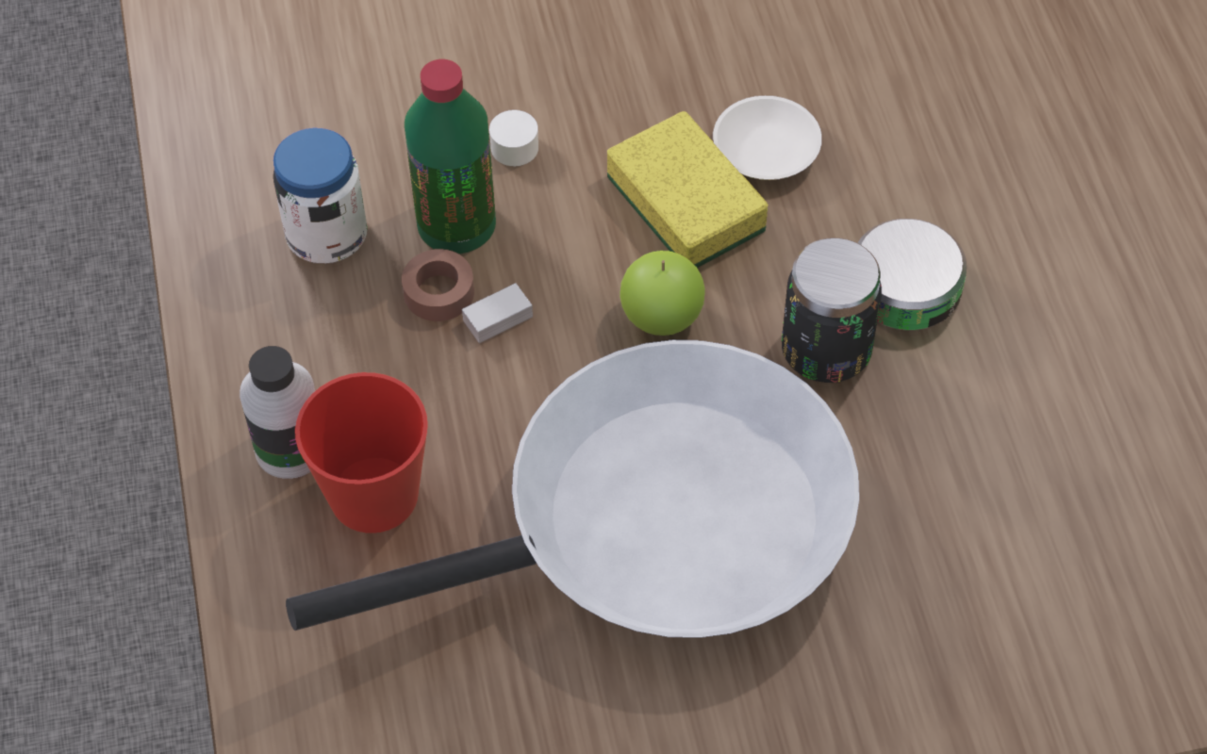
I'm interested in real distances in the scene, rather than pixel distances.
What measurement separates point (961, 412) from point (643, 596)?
279 millimetres

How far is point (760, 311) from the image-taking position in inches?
65.17

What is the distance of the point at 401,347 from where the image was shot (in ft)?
5.380

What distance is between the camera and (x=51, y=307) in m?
2.737

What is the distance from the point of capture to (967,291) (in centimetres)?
166.4

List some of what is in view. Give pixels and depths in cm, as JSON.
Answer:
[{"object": "block", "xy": [497, 313], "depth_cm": 163.7}, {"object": "cup", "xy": [365, 447], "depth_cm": 157.1}]

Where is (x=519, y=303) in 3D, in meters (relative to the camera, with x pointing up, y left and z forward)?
(0.055, 0.063, 1.642)

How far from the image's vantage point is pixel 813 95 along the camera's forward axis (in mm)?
1774

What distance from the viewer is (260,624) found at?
59.50 inches

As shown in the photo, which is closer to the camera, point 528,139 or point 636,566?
point 636,566

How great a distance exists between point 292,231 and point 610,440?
29.4 centimetres

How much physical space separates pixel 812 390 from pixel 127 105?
1613 mm

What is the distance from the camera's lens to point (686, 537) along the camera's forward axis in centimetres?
154.2

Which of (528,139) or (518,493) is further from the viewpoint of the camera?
(528,139)

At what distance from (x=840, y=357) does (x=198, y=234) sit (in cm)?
50.8

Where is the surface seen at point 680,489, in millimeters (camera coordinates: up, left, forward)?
(-80, -55, 1564)

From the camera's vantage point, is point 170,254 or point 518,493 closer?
point 518,493

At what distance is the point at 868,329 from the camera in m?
1.574
